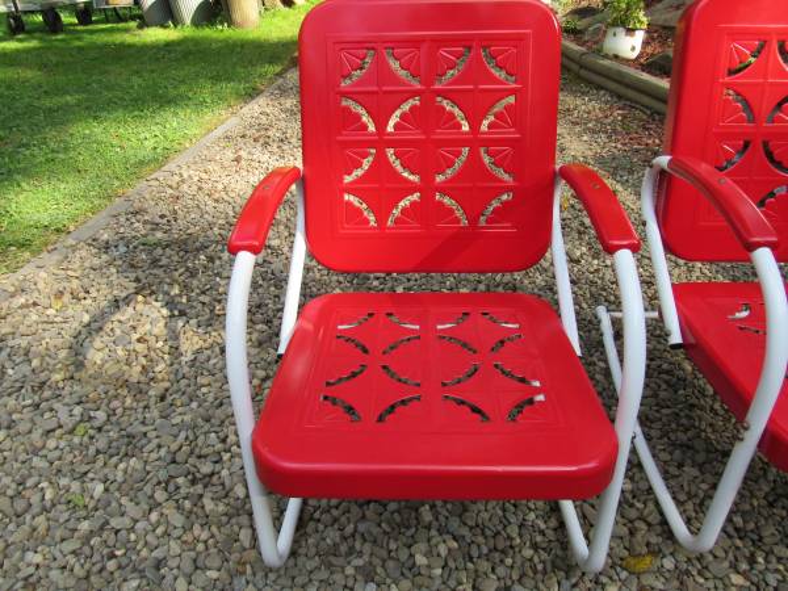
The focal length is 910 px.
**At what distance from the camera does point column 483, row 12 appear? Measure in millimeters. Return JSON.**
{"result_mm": 1611}

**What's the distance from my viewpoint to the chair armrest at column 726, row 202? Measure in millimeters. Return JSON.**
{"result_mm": 1420}

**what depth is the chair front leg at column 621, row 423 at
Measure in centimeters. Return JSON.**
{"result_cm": 135.3}

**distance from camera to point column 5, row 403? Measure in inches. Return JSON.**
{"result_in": 80.2}

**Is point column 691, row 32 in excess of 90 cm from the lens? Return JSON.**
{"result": true}

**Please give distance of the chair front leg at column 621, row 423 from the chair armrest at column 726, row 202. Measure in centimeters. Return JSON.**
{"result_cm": 38.5}

